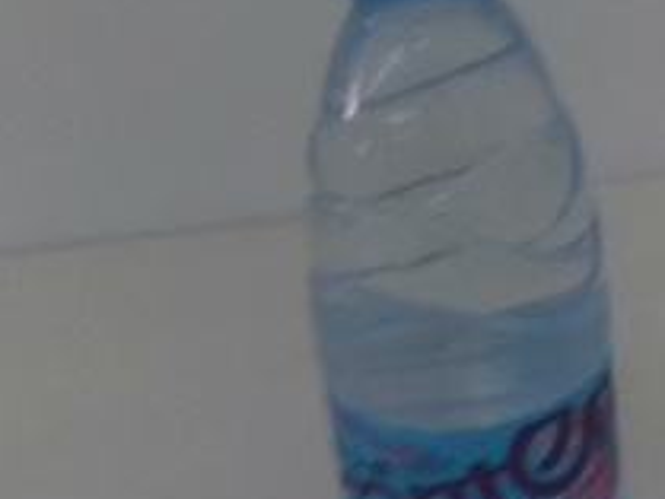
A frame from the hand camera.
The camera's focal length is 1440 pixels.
(1) How far into the scene is the point at <154, 36>, counting from the camera? (in centimeters)
Solution: Around 50.2 cm.
(2) I'd like the distance from the camera to the point at <62, 42>. (in centimeters)
Solution: Around 50.5 cm.
(3) How far is the point at <555, 176> located from the point at <192, 189>? (in centimeters)
Solution: Around 26.7 cm.
(4) Out of the point at <466, 185> and the point at <192, 189>, which one is the farther away?
Solution: The point at <192, 189>.
